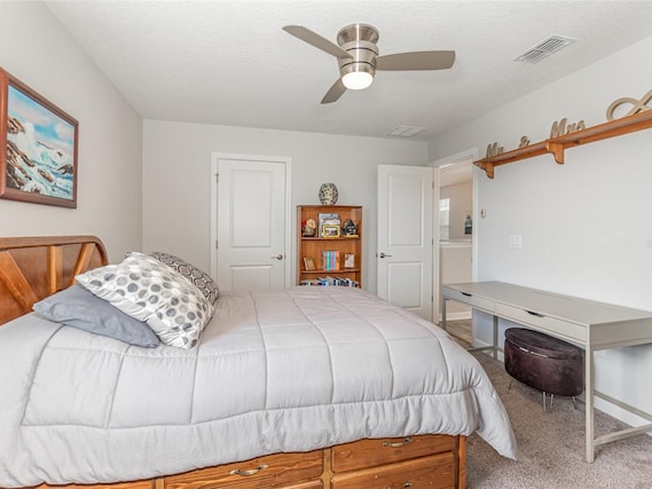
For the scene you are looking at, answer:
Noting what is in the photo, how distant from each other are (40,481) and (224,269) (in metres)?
2.87

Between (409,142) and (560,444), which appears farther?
(409,142)

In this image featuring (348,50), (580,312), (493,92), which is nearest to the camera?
(348,50)

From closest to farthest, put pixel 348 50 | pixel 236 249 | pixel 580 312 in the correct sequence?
pixel 348 50 → pixel 580 312 → pixel 236 249

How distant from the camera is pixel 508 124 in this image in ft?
10.7

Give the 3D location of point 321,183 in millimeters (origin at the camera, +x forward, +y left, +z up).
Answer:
(4300, 60, 769)

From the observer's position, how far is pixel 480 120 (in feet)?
11.9

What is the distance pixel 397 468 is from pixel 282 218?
309 cm

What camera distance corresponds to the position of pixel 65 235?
207cm

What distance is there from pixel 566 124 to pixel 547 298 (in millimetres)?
1345

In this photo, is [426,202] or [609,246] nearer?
[609,246]

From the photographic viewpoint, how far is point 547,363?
92.0 inches

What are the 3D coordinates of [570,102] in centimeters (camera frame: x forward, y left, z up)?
(265, -189, 110)

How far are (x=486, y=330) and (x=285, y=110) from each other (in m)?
3.07

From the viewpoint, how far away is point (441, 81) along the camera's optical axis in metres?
2.79

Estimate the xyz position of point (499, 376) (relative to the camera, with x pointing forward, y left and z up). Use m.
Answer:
(2.97, -1.50, -1.15)

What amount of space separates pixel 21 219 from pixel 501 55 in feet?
9.97

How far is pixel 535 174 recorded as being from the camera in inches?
117

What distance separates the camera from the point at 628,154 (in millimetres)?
2271

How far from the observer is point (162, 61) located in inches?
95.6

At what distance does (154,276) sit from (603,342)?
2382 mm

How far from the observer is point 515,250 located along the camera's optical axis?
320 cm

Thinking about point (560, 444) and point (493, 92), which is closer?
point (560, 444)
